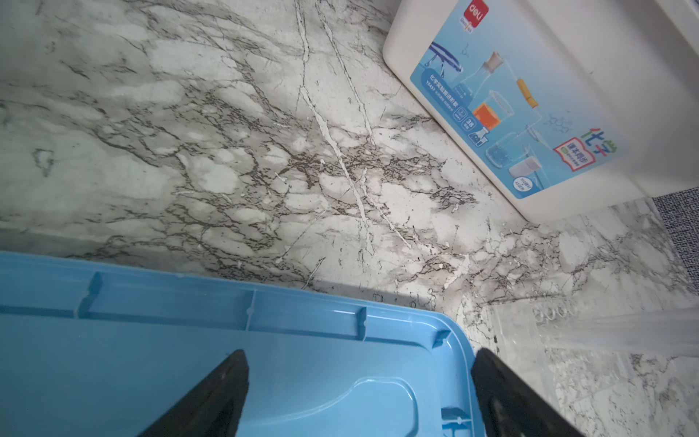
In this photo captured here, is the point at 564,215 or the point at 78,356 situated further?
the point at 564,215

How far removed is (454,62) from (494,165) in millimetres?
111

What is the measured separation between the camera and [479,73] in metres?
0.227

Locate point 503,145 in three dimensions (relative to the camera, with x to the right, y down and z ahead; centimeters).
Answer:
(14.9, -7.7, 25.5)

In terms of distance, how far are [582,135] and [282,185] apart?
0.255 meters

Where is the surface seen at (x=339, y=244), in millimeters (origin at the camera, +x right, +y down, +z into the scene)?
(-16, 15, 190)

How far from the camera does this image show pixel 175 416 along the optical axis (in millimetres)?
64

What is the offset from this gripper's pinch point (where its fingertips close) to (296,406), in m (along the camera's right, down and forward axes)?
(-0.036, 0.047, 0.047)

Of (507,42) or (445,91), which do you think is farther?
(445,91)

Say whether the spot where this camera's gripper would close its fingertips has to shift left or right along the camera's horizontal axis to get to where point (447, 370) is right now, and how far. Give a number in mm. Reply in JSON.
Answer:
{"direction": "right", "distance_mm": 68}

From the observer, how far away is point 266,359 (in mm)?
142

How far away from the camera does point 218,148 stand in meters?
0.175

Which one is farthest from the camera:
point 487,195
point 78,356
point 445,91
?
point 487,195

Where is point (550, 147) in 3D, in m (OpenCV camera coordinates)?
(0.179, -0.068, 0.230)

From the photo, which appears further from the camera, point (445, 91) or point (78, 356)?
point (445, 91)

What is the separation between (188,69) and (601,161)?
0.346m

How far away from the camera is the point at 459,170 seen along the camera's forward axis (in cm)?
28.2

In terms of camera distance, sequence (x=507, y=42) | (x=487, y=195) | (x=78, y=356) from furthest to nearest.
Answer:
(x=487, y=195) > (x=507, y=42) > (x=78, y=356)

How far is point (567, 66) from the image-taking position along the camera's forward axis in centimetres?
18.8

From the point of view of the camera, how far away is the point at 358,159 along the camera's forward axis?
0.738ft

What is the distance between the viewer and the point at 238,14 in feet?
0.722

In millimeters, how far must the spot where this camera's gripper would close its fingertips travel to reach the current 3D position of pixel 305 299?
68

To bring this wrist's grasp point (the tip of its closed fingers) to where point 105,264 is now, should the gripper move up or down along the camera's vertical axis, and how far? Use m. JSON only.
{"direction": "up", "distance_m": 0.033}

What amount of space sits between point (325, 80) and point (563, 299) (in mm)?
347

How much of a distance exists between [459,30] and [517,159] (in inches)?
5.09

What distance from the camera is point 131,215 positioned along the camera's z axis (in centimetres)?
14.2

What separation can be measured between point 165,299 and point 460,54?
287 mm
